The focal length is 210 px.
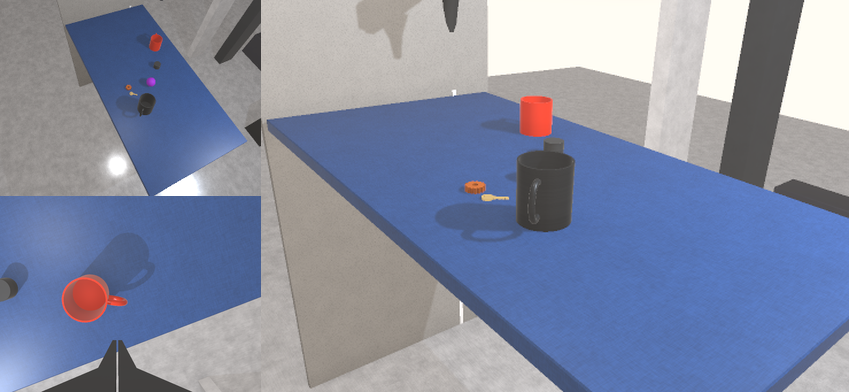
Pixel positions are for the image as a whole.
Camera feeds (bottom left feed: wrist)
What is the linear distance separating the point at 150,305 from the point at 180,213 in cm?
19.1

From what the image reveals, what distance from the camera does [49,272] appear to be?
42.8 cm

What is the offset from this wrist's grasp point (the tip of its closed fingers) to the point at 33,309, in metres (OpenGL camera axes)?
(-0.197, 0.001, -0.315)

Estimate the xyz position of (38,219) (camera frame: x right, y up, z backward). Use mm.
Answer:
(-181, 146, -411)

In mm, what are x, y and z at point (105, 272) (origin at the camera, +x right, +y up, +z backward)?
(-50, 44, -435)

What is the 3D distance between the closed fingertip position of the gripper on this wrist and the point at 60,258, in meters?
0.348

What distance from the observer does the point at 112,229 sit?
42.3cm

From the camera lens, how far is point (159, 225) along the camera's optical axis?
0.428m

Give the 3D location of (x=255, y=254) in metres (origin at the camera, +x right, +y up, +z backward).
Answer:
(0.249, 0.079, -0.449)

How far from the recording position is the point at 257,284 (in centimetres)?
45.9

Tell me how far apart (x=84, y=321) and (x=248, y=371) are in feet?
4.655

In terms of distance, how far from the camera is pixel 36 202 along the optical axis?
1.332ft

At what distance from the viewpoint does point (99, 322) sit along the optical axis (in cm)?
45.0

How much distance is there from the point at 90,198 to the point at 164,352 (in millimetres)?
1147

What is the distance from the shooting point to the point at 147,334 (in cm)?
46.1

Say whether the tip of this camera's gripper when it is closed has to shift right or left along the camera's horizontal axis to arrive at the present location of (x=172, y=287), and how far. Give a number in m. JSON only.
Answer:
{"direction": "right", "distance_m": 0.092}

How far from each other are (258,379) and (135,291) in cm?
139.4

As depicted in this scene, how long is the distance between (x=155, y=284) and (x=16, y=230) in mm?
299

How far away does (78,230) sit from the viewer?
0.419 m

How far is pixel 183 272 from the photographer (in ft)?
1.461

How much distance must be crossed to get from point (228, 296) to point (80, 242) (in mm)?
322
